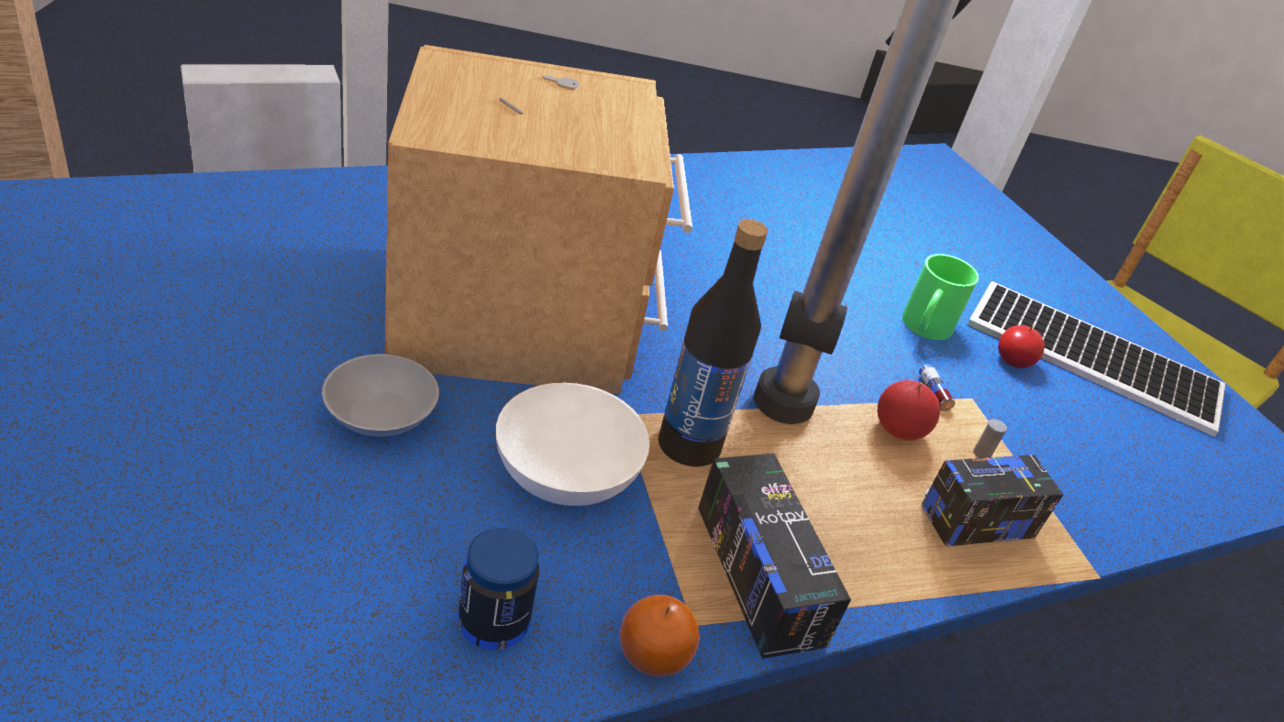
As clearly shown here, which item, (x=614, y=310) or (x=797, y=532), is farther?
(x=614, y=310)

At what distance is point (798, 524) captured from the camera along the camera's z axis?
3.230 feet

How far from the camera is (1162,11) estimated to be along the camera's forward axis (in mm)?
3865

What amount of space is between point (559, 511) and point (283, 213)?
0.635m

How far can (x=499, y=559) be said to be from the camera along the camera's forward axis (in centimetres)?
86.0

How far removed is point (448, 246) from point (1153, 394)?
3.240 feet

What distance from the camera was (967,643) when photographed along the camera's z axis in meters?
2.063

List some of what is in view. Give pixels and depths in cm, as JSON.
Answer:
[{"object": "cylinder", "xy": [990, 439], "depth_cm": 121.3}]

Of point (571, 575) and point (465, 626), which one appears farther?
point (571, 575)

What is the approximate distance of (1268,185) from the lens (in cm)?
208.7

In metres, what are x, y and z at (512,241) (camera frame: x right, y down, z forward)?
(-0.139, -0.128, 1.060)

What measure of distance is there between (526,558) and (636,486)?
250mm

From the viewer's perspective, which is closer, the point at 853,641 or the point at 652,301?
the point at 853,641

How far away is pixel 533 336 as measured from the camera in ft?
3.757

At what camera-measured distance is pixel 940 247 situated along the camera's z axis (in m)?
1.625

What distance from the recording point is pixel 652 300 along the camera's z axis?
1370 mm

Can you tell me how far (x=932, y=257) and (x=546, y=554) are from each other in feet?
2.414

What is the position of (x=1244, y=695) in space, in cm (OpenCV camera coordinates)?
(126.9, 70.6, 208.8)
